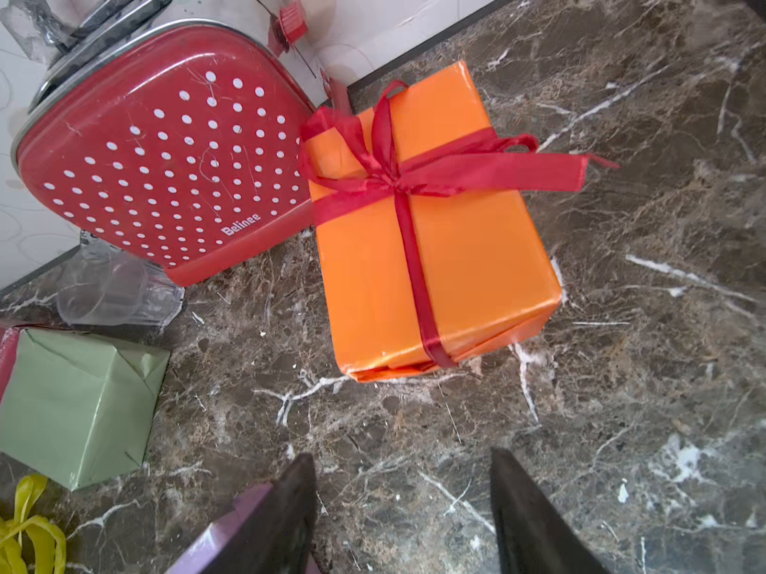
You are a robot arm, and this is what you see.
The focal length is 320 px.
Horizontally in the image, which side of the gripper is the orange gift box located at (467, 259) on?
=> Right
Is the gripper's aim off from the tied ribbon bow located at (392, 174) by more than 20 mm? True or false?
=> True
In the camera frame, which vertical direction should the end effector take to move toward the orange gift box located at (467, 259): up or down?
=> Up
